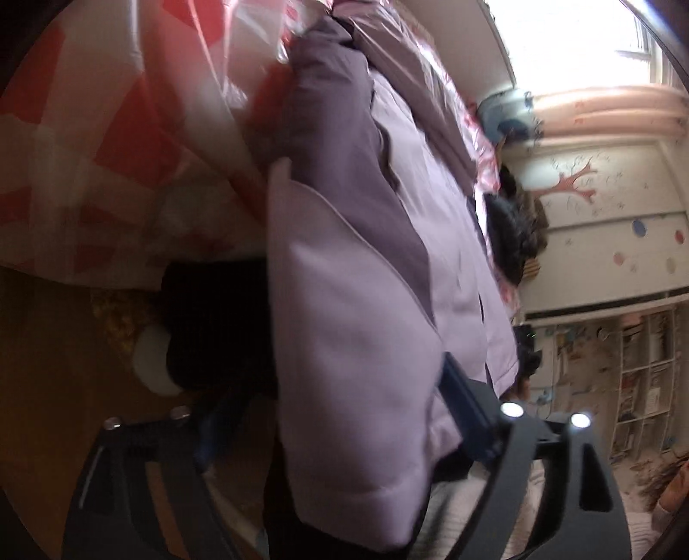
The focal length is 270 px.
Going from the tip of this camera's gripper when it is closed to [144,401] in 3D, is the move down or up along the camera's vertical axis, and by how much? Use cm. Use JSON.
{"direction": "down", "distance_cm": 14.3}

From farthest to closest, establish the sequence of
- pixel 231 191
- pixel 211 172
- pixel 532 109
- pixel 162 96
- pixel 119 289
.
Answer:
pixel 532 109 > pixel 119 289 > pixel 231 191 > pixel 211 172 > pixel 162 96

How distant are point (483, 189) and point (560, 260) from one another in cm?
93.9

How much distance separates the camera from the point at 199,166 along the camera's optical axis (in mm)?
134

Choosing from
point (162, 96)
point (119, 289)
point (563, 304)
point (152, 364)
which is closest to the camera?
point (162, 96)

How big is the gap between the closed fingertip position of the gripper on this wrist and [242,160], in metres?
0.13

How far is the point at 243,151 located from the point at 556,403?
2.20m

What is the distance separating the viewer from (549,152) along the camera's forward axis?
133.8 centimetres

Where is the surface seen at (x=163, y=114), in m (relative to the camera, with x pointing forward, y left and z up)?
(0.087, 0.090, 0.087)

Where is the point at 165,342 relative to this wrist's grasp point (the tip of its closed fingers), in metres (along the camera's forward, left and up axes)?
(0.207, 0.277, -0.047)

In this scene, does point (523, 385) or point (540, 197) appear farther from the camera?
point (540, 197)

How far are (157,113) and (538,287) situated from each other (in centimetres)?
195.7

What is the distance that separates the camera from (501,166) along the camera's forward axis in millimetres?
1392

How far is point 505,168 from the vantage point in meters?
1.43

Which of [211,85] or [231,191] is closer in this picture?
[211,85]

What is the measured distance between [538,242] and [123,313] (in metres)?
2.00

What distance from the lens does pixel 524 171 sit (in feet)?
4.99

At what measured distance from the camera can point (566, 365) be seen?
1337mm

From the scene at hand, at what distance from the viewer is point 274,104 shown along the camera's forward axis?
13.4 cm

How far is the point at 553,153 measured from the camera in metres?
1.34

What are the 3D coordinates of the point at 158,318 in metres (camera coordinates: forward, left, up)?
(0.330, 0.283, -0.045)

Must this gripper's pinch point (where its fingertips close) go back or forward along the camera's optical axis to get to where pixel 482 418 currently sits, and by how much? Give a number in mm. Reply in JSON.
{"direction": "back", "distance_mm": 57}

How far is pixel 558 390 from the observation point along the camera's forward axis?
1.34m

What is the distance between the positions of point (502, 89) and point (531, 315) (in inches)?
57.35

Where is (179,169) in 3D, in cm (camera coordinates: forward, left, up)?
(12.6, 10.0, 7.3)

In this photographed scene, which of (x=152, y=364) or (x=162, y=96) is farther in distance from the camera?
(x=152, y=364)

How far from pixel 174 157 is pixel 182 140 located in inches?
0.47
